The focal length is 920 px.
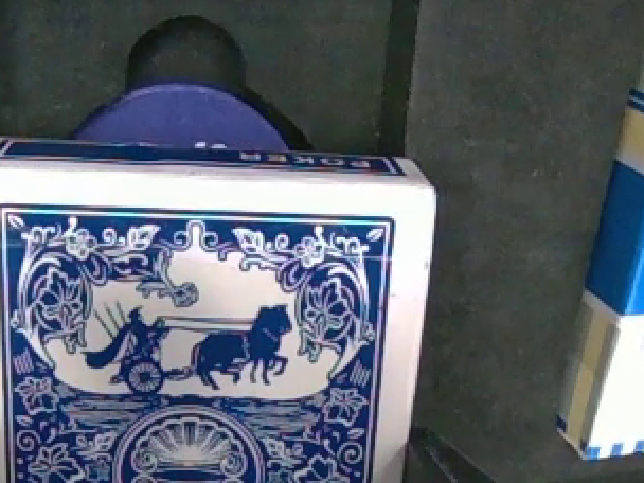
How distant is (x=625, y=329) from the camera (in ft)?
0.561

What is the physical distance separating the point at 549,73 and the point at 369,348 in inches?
2.24

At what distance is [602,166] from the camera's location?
0.544ft

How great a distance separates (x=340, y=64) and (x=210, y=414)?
6.1 cm

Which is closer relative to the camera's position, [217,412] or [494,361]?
[217,412]

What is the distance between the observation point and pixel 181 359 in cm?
12.8

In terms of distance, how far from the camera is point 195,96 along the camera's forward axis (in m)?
0.151

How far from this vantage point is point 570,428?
0.186 m

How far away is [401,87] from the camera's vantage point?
15.1cm

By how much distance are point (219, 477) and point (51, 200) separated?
0.154 ft

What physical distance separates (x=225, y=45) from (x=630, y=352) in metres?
0.092

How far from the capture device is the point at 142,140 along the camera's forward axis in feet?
0.498

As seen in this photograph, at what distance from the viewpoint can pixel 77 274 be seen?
12.4 cm

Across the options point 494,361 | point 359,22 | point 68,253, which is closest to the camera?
point 68,253

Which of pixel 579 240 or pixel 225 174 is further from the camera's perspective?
pixel 579 240

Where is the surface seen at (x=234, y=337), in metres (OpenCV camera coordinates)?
(-0.013, 0.014, 0.128)

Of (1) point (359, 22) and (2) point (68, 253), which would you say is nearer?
(2) point (68, 253)

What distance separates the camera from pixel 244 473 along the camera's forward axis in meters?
0.133

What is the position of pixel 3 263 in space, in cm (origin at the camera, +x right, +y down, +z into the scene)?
(-4.4, 0.3, 12.3)

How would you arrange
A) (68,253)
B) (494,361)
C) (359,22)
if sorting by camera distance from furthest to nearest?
(494,361), (359,22), (68,253)

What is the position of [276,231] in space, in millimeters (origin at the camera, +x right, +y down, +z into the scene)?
(-6, -1, 125)

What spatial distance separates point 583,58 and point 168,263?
0.077 meters

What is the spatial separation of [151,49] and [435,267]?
0.200ft
